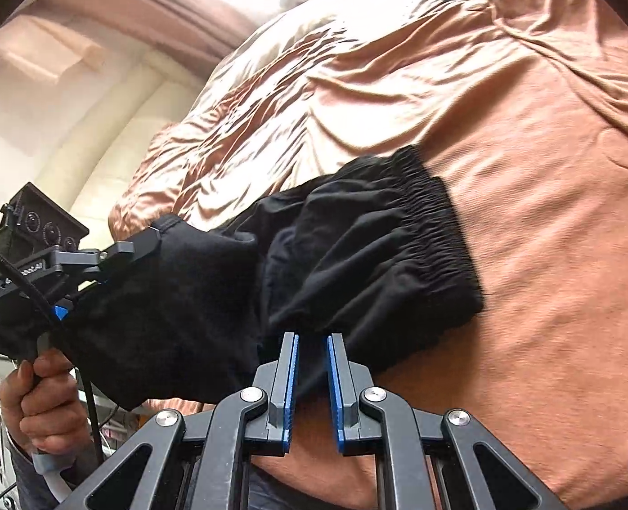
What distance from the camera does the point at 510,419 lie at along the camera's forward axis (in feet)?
0.390

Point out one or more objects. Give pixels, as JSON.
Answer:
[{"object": "elastic waistband", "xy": [440, 220]}, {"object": "black cable", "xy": [35, 297]}]

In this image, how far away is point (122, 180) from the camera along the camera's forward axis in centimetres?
120.9

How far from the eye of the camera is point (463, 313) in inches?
5.81

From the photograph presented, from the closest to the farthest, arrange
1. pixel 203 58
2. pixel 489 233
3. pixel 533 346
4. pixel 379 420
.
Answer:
pixel 379 420, pixel 533 346, pixel 489 233, pixel 203 58

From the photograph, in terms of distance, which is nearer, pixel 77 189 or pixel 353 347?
pixel 353 347

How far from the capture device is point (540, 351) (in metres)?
0.126

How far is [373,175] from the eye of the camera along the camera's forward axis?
0.734 ft

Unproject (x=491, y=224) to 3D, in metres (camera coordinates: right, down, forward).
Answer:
(0.136, -0.026, 0.188)

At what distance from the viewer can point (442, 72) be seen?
0.307 m

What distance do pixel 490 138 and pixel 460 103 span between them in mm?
57

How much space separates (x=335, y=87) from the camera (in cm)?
47.7

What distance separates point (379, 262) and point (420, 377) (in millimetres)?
85

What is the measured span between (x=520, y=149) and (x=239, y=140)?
0.711m

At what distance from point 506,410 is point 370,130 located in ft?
1.102

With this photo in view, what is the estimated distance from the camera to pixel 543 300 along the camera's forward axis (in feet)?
0.455

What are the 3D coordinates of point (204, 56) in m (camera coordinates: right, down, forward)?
(-0.741, -1.385, 1.523)
